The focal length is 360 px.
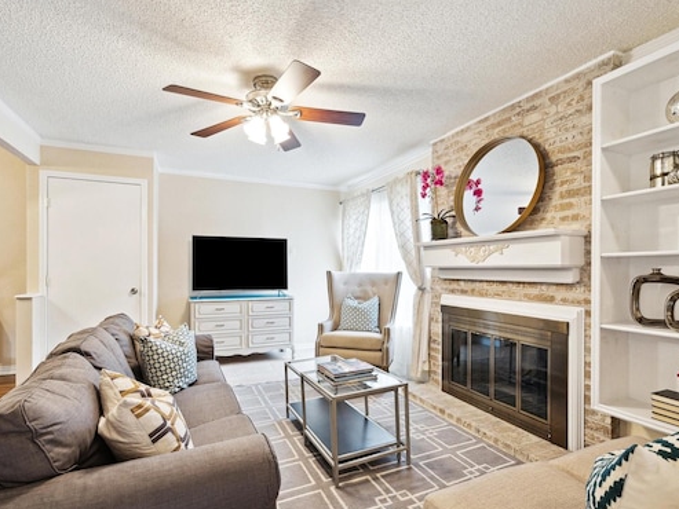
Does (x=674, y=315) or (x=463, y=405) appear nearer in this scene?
(x=674, y=315)

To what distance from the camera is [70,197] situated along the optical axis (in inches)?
136

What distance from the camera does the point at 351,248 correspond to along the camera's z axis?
16.8ft

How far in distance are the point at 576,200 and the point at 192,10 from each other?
2.48m

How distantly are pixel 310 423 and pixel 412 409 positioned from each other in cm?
101

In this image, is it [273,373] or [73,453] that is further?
[273,373]

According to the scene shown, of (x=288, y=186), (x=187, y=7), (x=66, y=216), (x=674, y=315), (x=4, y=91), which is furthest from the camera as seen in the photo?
(x=288, y=186)

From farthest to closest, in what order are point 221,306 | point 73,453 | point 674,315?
point 221,306 → point 674,315 → point 73,453

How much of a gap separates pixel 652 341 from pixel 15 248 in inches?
220

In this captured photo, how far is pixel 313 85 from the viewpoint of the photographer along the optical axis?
2510mm

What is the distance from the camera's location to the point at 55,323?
3363 mm

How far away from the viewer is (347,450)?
82.4 inches

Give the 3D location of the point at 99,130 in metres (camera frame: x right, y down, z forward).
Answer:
(-2.19, -1.13, 3.14)

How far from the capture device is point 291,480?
78.6 inches

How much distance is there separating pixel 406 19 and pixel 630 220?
5.62ft

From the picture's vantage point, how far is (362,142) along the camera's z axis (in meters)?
3.64

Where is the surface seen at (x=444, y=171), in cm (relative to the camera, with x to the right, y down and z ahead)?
(96, -77, 345)

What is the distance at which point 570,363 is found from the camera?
2.36m

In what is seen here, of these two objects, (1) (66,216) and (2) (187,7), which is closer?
(2) (187,7)

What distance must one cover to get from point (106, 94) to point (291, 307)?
3.07m

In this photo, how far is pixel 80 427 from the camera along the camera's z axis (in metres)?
1.08

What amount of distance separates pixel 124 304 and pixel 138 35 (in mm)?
2739

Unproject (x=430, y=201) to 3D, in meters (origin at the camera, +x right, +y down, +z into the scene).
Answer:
(0.90, -0.53, 3.72)
